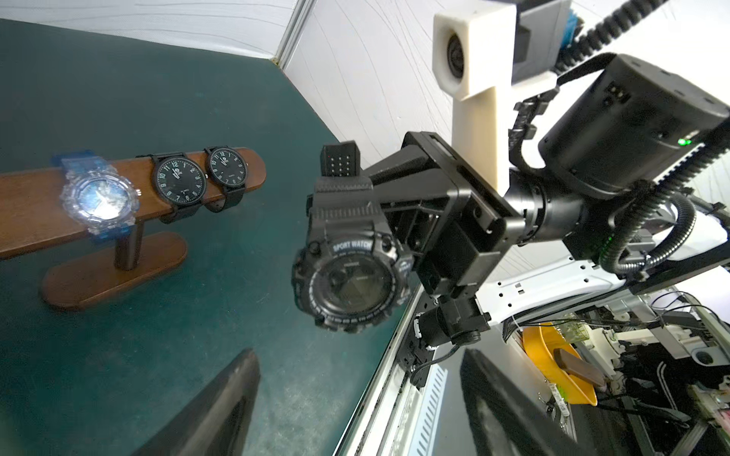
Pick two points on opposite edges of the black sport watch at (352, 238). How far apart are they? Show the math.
Physical span ≈ 4.2 cm
Edge pixels: (309, 228), (408, 252)
Span in pixels = √((408 - 309)² + (252 - 228)²) = 102 px
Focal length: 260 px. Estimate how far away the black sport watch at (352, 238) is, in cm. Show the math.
Depth = focal length · physical span / span in pixels = 260 · 4.2 / 102 = 10.7 cm
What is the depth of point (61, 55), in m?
0.368
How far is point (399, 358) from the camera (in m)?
0.452
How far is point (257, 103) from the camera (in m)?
0.591
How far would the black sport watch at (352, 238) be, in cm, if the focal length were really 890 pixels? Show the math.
Depth = focal length · physical span / span in pixels = 890 · 4.2 / 102 = 36.6 cm
